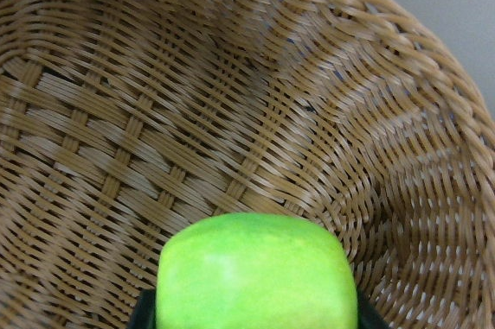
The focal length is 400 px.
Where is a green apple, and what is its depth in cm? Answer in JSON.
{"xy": [257, 291], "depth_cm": 11.5}
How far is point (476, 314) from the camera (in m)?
0.178
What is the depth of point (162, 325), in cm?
12.4
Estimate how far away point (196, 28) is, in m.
0.221
